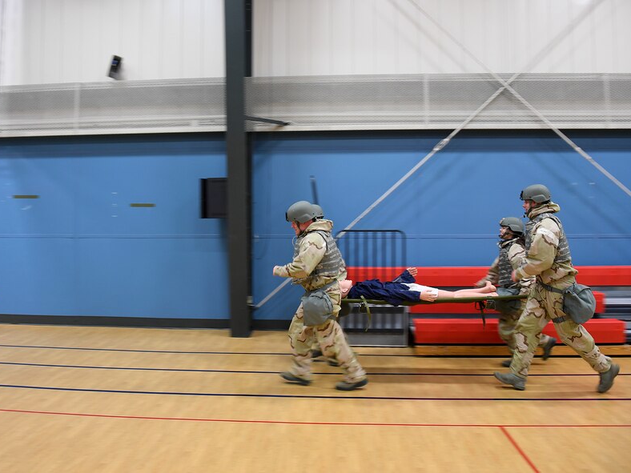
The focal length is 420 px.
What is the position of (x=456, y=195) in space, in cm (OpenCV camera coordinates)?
(225, -65, 671)

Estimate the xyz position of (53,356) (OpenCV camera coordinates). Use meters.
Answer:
(-3.39, 1.55, 5.50)

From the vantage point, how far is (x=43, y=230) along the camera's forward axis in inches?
284

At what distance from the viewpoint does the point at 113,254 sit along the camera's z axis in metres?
7.09

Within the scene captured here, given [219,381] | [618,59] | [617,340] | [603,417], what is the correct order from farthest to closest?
[618,59], [617,340], [219,381], [603,417]

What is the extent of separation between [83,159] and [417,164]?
18.2 feet

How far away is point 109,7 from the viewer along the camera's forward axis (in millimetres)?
7110

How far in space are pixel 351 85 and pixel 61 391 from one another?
5.55 meters

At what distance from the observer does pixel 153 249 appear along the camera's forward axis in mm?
7022

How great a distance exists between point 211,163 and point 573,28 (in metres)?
6.14

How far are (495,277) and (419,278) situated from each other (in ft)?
3.98

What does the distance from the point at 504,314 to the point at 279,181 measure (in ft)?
12.7

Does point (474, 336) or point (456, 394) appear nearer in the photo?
point (456, 394)

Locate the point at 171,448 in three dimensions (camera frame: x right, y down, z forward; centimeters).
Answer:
(-108, 159, 318)

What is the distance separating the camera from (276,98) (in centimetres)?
674

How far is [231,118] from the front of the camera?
636 centimetres

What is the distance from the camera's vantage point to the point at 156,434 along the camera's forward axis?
340 centimetres

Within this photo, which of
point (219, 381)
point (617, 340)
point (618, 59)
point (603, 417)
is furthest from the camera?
point (618, 59)

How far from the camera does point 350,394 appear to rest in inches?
166

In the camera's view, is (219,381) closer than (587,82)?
Yes

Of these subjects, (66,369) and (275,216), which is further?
(275,216)

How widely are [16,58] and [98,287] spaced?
415cm

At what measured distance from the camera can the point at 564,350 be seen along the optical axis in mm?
5480
